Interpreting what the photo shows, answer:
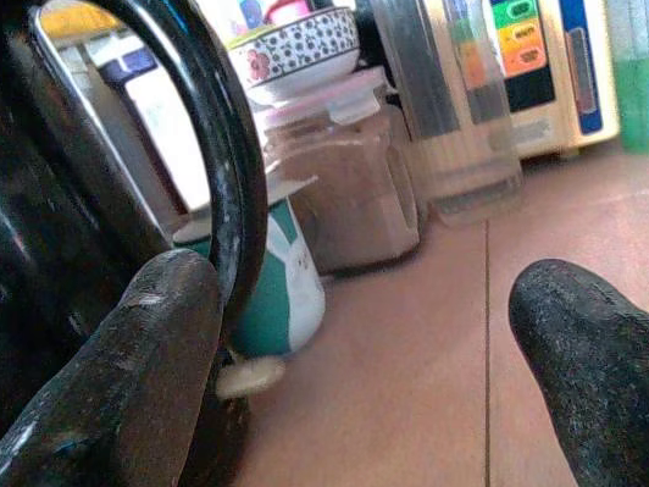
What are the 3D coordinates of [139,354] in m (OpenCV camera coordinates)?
(-0.026, 0.015, 0.068)

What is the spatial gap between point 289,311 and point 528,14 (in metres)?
0.323

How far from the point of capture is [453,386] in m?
0.247

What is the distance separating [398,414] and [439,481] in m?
0.048

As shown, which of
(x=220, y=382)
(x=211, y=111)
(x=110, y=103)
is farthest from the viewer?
(x=110, y=103)

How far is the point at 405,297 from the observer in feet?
1.143

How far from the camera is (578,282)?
8.6 cm

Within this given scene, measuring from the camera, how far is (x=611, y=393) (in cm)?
6.8

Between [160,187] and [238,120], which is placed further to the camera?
[160,187]

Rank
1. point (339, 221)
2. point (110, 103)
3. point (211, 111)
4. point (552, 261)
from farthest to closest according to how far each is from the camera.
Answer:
point (110, 103) → point (339, 221) → point (211, 111) → point (552, 261)

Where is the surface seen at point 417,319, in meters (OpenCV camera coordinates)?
(0.061, 0.050, 0.317)

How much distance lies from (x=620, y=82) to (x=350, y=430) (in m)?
0.377

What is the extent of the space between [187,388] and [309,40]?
0.324 metres

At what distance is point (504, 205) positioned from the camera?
41.6 cm

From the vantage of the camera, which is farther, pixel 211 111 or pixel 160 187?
pixel 160 187

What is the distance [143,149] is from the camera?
1.500 ft

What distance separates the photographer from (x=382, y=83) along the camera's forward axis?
39.9 cm

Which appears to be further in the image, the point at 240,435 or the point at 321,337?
the point at 321,337

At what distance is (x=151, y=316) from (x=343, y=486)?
0.569 ft

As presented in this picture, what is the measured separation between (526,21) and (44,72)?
0.375m

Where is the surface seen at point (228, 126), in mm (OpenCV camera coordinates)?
(-38, -46, 197)

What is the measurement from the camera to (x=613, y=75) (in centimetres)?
41.4

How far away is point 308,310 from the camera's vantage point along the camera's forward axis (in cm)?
32.8
